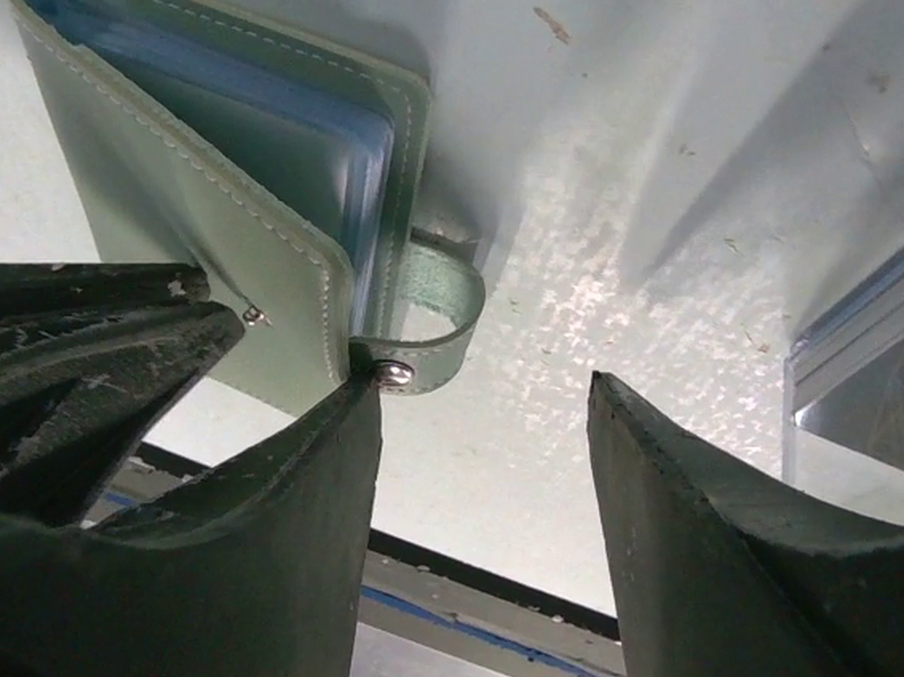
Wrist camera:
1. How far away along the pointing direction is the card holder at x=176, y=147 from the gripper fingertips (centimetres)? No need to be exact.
1 cm
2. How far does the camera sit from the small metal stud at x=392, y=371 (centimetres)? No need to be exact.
14 cm
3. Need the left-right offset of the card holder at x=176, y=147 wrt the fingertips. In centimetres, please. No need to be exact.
left by 5 cm
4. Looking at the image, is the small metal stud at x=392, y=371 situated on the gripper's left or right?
left
